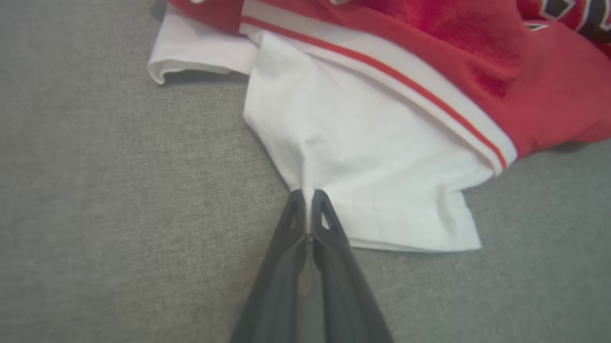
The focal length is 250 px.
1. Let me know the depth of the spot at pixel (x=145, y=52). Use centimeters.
Close to 13.4 cm.
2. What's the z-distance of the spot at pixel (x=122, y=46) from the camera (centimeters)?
That's 13.4 cm.
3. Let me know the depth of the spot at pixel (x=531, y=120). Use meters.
I'd estimate 0.128 m.
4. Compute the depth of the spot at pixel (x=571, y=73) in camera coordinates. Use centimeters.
The depth is 14.4 cm.
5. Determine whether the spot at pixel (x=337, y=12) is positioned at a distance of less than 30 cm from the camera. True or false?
true
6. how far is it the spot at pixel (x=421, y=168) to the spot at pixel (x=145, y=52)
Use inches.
Approximately 6.1 in.
